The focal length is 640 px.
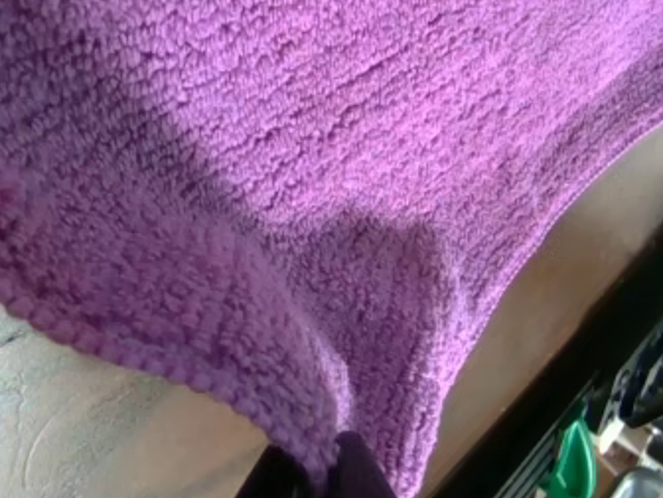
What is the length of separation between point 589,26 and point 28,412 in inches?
7.31

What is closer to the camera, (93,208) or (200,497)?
(93,208)

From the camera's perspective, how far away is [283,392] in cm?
9.5

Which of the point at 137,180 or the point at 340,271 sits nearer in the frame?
the point at 137,180

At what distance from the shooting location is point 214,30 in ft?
0.336

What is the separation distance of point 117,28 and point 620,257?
0.340 metres

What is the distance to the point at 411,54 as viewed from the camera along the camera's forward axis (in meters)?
0.142

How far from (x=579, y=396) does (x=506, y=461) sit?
0.058 meters

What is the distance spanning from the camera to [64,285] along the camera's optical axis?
9.1 centimetres

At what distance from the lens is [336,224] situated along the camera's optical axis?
0.147 meters

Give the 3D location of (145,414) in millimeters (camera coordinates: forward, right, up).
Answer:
(133, -39, -34)

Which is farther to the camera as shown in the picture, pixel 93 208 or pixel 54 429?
pixel 54 429

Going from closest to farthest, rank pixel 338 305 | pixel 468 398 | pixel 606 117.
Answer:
1. pixel 338 305
2. pixel 606 117
3. pixel 468 398

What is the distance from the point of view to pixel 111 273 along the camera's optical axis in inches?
3.77

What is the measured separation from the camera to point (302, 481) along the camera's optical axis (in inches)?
3.05

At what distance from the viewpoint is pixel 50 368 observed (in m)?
0.109

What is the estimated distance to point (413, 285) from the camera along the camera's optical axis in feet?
0.561

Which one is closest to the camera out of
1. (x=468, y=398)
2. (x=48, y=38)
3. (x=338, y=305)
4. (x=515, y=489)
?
(x=48, y=38)

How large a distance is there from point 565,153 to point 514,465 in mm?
169

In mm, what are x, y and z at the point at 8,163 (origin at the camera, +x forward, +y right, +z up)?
(85, -44, 12)

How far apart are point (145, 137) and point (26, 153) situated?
1.9 centimetres

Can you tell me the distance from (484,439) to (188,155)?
10.08 inches

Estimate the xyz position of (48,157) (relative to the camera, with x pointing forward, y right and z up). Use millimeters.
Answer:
(89, -40, 13)
